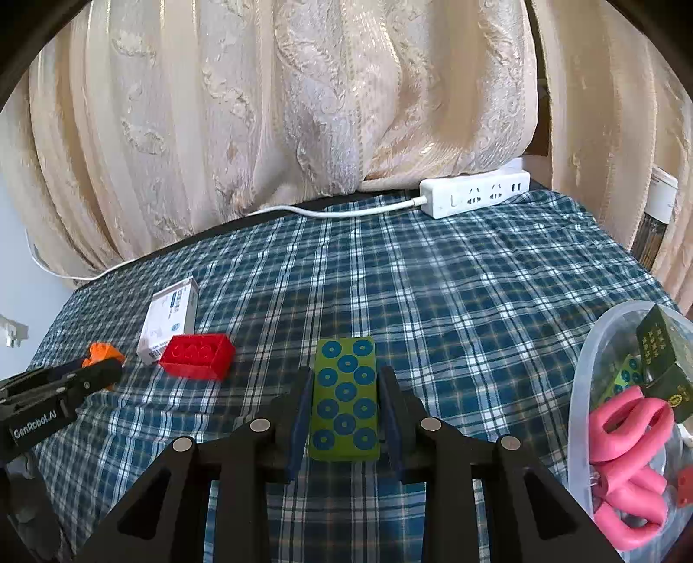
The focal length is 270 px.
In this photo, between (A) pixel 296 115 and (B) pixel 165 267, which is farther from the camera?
(B) pixel 165 267

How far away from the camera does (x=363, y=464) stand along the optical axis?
125 mm

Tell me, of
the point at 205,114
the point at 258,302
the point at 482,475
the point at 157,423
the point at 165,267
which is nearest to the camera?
the point at 482,475

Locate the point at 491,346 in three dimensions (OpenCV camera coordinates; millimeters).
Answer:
(97, 28, 162)

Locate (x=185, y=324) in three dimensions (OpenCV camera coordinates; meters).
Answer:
(-0.152, 0.018, 0.216)

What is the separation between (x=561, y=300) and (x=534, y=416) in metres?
0.113

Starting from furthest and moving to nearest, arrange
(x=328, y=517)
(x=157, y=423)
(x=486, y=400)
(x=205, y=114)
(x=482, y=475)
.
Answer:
(x=205, y=114)
(x=157, y=423)
(x=486, y=400)
(x=328, y=517)
(x=482, y=475)

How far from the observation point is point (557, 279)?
0.624 ft

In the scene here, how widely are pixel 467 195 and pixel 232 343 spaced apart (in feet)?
1.024

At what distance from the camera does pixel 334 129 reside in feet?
0.886

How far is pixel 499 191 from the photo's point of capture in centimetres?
30.1

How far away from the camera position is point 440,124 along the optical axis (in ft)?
0.979

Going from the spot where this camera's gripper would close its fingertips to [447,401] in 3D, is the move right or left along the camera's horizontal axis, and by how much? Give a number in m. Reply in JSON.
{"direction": "right", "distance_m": 0.057}

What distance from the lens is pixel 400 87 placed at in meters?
0.264

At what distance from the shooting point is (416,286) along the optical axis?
220 mm

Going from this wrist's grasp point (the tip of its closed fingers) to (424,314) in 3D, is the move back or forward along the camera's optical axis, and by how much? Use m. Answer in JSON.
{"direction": "forward", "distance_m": 0.067}

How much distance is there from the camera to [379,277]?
0.781 ft

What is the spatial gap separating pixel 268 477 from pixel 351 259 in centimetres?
22.9

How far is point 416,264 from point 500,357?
4.74 inches

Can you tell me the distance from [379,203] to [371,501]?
0.352 m

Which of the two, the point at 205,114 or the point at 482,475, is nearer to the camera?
the point at 482,475

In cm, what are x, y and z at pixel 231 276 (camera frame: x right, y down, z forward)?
(-13.7, -3.3, 29.2)

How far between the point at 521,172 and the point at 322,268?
32.1cm

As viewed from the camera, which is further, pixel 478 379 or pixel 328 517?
pixel 478 379

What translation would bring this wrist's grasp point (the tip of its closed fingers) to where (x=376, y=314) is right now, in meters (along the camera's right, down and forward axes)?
(0.020, -0.029, 0.077)

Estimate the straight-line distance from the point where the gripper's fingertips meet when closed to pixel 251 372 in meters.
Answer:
0.093

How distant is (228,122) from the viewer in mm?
298
